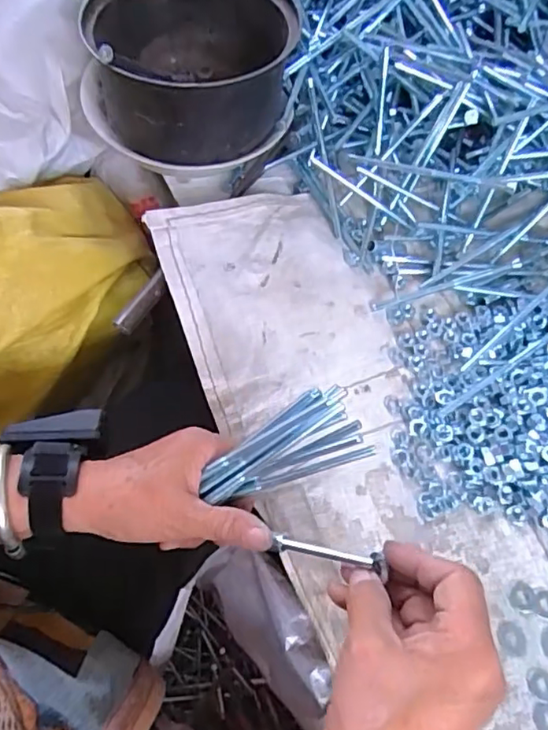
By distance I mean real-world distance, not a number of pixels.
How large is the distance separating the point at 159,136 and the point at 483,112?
0.287 meters

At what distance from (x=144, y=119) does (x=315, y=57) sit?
174mm

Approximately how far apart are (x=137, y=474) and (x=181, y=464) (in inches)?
1.10

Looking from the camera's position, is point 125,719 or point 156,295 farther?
point 156,295

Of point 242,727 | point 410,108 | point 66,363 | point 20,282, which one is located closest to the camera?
point 20,282

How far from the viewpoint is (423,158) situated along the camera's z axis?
524 millimetres

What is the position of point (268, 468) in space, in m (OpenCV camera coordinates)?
(-0.005, 0.066, 0.374)

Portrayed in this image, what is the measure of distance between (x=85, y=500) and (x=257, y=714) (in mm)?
505

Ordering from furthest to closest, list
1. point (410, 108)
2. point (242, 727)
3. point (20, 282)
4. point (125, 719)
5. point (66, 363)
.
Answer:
point (242, 727) → point (410, 108) → point (66, 363) → point (20, 282) → point (125, 719)

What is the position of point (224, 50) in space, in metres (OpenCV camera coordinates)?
(-0.046, -0.287, 0.515)

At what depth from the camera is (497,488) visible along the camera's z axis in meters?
0.445

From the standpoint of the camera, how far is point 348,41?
0.498 metres

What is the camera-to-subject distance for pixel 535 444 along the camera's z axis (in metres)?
0.447

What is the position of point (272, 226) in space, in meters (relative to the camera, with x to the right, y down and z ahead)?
(-0.003, -0.121, 0.502)

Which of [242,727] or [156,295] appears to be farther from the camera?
[242,727]

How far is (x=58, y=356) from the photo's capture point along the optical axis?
1.606 ft

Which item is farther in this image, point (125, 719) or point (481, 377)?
point (481, 377)

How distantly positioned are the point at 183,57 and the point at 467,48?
253 millimetres

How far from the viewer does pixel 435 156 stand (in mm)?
553

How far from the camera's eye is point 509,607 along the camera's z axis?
41.9cm

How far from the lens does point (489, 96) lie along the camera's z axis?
1.681 ft

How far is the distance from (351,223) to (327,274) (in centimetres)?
7.2

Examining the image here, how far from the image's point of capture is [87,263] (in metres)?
0.489
